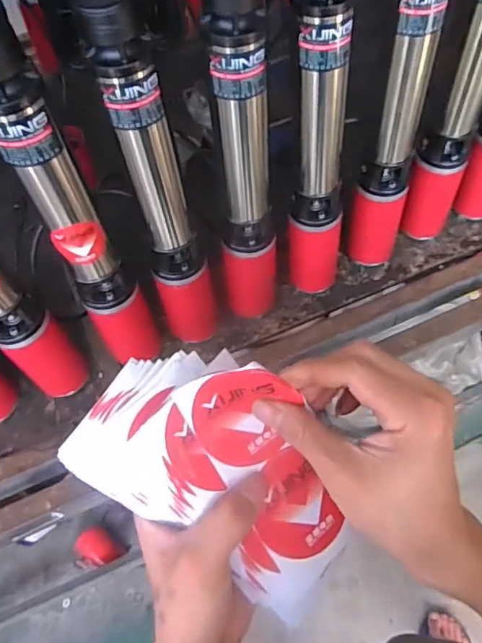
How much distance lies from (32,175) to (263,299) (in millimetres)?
401

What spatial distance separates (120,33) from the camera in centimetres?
44.7

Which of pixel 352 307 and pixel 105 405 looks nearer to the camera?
pixel 105 405

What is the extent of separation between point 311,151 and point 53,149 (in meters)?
0.306

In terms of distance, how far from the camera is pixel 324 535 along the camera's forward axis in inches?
13.09

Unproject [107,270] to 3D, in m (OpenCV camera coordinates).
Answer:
(-0.162, -0.063, 0.660)

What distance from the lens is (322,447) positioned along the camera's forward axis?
0.966 ft

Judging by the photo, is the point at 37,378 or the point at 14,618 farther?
the point at 14,618

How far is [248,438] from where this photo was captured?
0.320 metres

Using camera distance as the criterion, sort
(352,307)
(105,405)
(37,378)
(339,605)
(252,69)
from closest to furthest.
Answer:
(105,405) < (252,69) < (37,378) < (352,307) < (339,605)

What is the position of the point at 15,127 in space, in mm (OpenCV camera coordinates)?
(-194, -167, 466)

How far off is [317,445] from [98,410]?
0.127 metres

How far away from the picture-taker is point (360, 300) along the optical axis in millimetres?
861

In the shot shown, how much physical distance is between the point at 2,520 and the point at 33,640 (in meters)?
0.856

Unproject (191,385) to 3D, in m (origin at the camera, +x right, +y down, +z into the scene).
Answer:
(-0.028, 0.036, 0.304)

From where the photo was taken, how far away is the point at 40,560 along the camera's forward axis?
145.6 cm

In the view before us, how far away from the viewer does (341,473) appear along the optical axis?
288mm

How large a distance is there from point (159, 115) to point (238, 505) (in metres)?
0.378

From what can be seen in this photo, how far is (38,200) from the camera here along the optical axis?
54.4 cm

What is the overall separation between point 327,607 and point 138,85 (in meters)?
1.304

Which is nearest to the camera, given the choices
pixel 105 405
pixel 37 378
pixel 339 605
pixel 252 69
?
pixel 105 405

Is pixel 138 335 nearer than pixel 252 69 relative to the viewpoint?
No

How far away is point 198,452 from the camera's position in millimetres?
307
